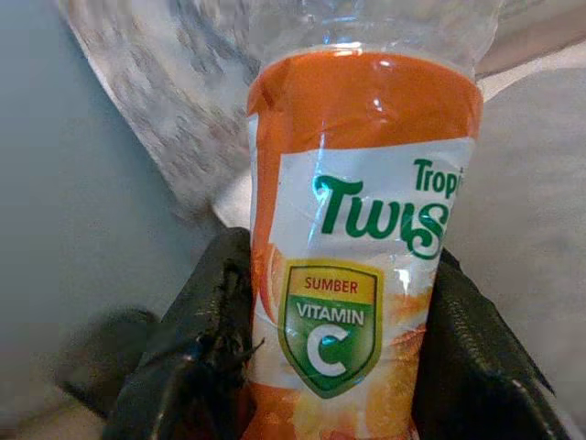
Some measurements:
### From the spot at pixel column 404, row 374, how far is the spot at pixel column 274, row 204?
a: 13 mm
b: 37 mm
c: 18 mm
d: 26 mm
b

### From the spot at pixel column 430, row 323, how far is the spot at pixel column 515, row 136?
a: 129 mm
b: 71 mm
c: 39 mm
d: 235 mm
d

### From the spot at pixel column 272, row 203, how far is the spot at pixel column 269, row 363?
a: 27 mm
b: 15 mm
a

### Distance of the spot at pixel column 269, row 363 from the lens?
a: 34 mm
b: 120 mm
c: 64 mm
d: 18 mm
c

### The spot at pixel column 515, row 136 or the spot at pixel column 196, row 292, farther from camera?
a: the spot at pixel column 196, row 292
b: the spot at pixel column 515, row 136
b

### Can you tell how far the spot at pixel column 430, row 323 is from the camera?
a: 125 mm
b: 66 mm
b

